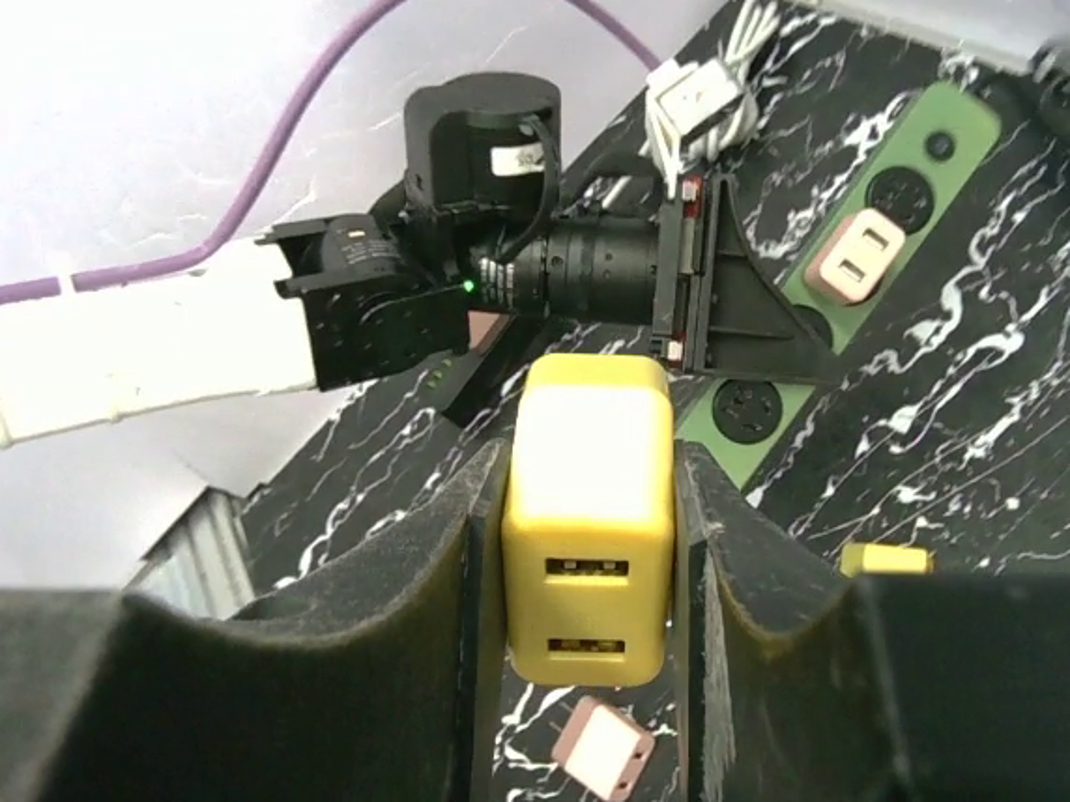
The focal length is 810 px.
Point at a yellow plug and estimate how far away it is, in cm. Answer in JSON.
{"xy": [588, 498], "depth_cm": 11.9}
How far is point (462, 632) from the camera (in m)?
0.105
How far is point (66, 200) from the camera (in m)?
0.592
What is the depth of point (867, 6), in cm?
67.8
